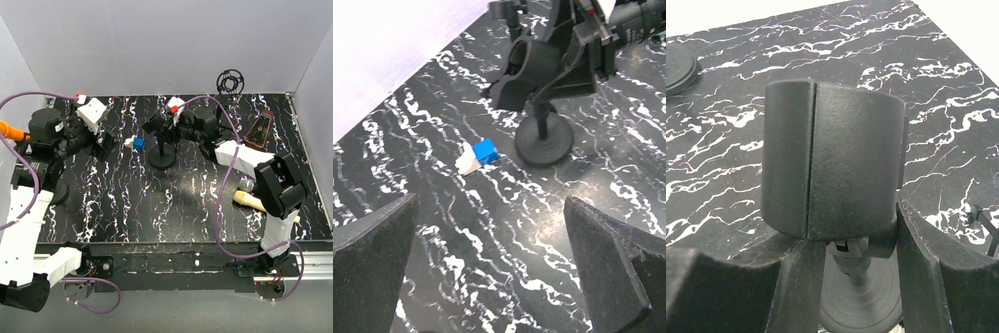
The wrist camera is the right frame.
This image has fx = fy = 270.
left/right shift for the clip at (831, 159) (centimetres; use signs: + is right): -0.7
